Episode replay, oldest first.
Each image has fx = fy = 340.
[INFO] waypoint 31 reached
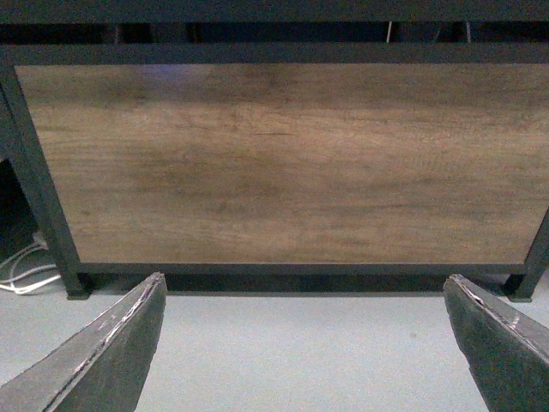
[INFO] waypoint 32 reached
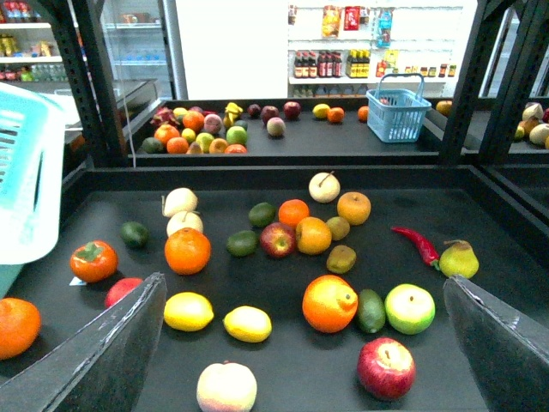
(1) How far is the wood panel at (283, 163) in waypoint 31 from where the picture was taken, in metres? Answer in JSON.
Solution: {"answer_m": 0.574}
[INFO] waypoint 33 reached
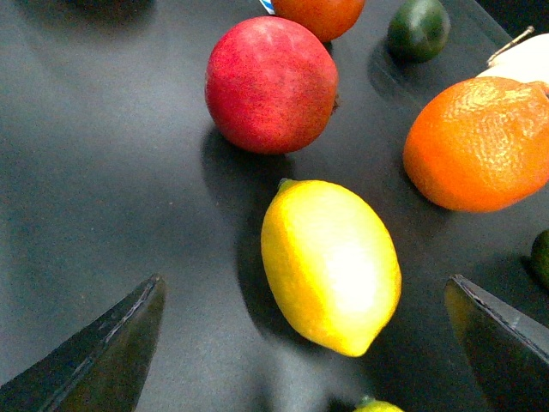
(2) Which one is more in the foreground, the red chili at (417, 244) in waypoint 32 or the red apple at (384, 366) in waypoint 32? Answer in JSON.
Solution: {"answer": "red apple"}
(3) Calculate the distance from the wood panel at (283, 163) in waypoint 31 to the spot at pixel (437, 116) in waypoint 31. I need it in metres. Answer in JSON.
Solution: {"answer_m": 0.253}
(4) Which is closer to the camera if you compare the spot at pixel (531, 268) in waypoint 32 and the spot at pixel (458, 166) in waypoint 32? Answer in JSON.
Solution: {"answer": "spot at pixel (531, 268) in waypoint 32"}
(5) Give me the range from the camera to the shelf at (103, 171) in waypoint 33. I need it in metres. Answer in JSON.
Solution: {"answer_m": 0.182}
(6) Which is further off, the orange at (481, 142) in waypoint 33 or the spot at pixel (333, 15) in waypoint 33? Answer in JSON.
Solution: {"answer": "spot at pixel (333, 15) in waypoint 33"}
